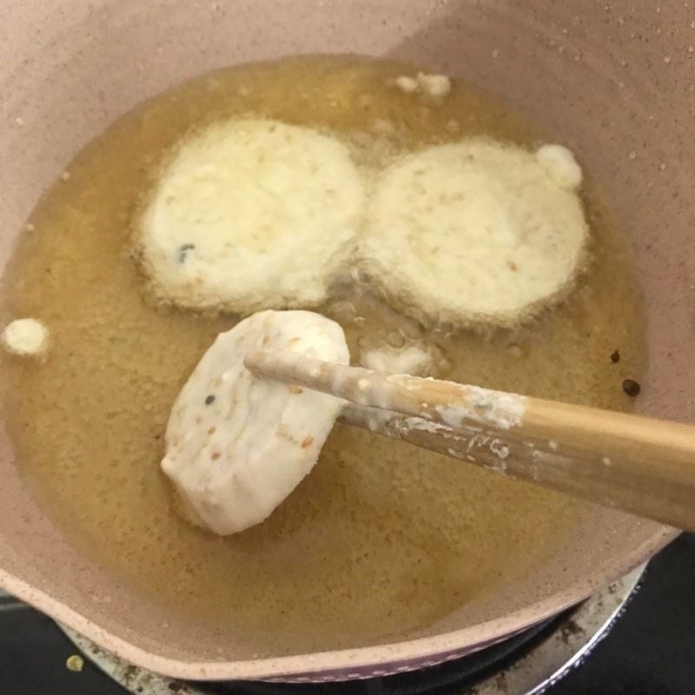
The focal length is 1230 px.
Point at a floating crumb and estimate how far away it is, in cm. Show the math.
Location: (399, 360)
Endpoints: (360, 358), (432, 361)
Size in pixels = √((432 − 360)² + (361 − 358)²) = 72 px
Actual size ≈ 1.7 cm
Depth = focal length × actual size / size in pixels = 1230 × 1.7 / 72 = 29.0 cm
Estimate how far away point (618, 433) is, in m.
0.186
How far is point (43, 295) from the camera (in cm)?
30.4
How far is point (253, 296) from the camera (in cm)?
29.6
